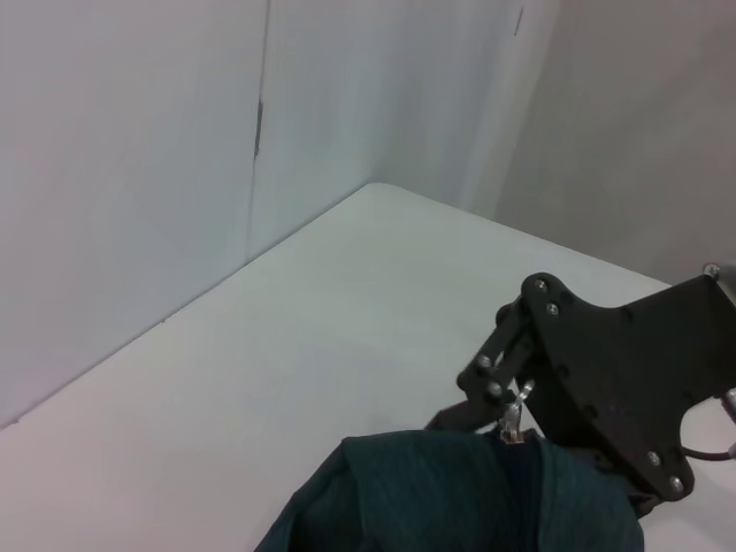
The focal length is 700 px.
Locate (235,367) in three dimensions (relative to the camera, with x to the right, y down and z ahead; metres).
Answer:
(-0.090, 0.063, 0.502)

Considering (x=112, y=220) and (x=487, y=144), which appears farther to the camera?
(x=487, y=144)

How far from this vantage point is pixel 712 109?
4.336 ft

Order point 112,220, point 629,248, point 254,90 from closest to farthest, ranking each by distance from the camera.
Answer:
point 112,220 → point 254,90 → point 629,248

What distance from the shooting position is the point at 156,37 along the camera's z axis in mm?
397

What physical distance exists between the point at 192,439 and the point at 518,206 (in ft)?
4.027

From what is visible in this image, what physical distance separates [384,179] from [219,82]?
39.0cm

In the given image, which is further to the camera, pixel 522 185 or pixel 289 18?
pixel 522 185

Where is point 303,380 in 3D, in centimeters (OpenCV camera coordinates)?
(-4.2, 7.3, 50.4)

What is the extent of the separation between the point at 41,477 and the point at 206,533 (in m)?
0.099

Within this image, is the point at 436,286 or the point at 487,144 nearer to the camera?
the point at 436,286

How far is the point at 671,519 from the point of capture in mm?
460

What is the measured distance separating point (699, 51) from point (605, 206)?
1.112 ft

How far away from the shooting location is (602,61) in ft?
4.382

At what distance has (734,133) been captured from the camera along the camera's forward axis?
1328 mm

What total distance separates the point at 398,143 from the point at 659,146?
30.46 inches

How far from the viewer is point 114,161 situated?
0.409 metres

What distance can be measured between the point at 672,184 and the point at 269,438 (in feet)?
3.948

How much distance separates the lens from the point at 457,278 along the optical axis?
2.169 ft

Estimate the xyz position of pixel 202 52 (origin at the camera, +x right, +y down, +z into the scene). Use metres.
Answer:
(-0.098, -0.141, 0.438)

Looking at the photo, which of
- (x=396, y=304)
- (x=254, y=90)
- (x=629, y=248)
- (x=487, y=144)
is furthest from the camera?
(x=629, y=248)

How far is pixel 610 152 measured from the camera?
1.413 metres

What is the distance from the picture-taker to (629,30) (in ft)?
4.263
